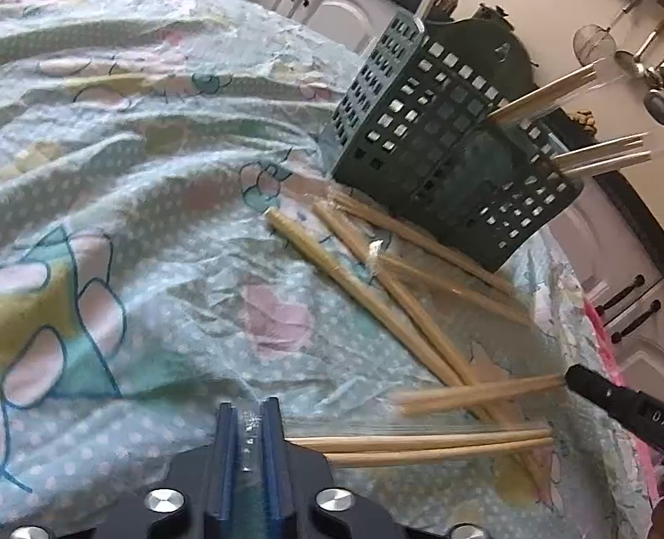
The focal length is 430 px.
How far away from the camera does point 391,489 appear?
0.15 m

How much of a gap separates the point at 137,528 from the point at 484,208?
1.012 feet

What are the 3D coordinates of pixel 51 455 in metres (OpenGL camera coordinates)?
(-0.071, -0.048, -0.087)

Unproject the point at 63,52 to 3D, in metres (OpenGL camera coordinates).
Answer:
(-0.160, 0.146, -0.212)

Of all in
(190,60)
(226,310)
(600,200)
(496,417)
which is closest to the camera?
(226,310)

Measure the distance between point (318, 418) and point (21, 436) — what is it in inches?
3.95

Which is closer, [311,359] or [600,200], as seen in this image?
[311,359]

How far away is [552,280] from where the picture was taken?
475 millimetres

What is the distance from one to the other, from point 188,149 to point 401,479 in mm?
185

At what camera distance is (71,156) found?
6.11 inches

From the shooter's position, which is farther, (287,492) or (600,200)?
(600,200)

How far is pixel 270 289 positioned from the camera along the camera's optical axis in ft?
0.58

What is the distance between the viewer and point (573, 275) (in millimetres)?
547

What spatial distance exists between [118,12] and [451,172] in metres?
0.30

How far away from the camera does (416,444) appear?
161mm

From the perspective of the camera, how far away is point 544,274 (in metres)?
0.45

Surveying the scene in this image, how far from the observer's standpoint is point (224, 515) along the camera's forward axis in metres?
0.07

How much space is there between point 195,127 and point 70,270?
132 mm

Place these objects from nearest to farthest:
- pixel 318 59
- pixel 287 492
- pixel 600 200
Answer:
pixel 287 492, pixel 318 59, pixel 600 200

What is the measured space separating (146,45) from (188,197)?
7.37 inches

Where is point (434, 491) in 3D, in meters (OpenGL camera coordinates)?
(0.046, -0.089, -0.160)

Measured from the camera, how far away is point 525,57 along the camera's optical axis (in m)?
0.30

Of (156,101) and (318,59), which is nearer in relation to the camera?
(156,101)
